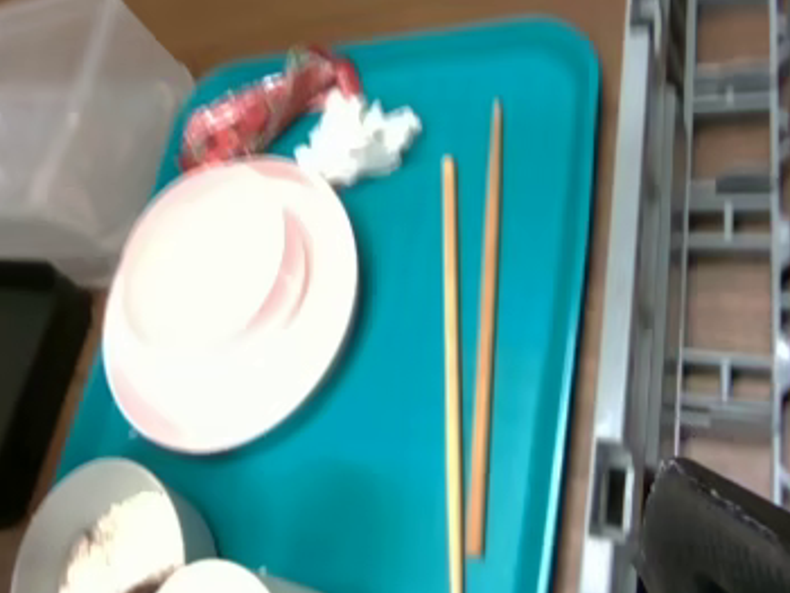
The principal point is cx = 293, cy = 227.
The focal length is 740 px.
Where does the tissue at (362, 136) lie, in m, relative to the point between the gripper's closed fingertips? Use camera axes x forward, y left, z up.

(0.337, -0.041, 0.088)

